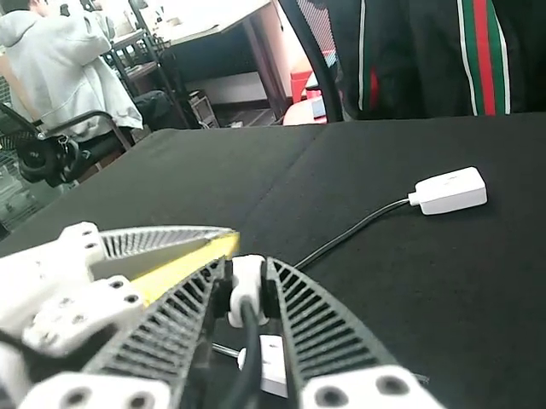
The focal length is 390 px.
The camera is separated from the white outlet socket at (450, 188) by 30 centimetres.
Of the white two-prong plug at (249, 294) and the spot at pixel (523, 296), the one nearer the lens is the white two-prong plug at (249, 294).
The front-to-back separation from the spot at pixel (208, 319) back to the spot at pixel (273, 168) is 37 centimetres.
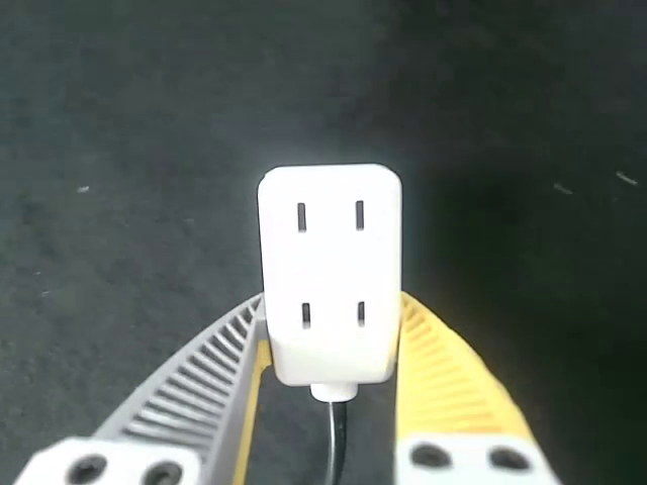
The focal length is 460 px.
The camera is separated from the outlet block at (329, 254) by 11 centimetres.
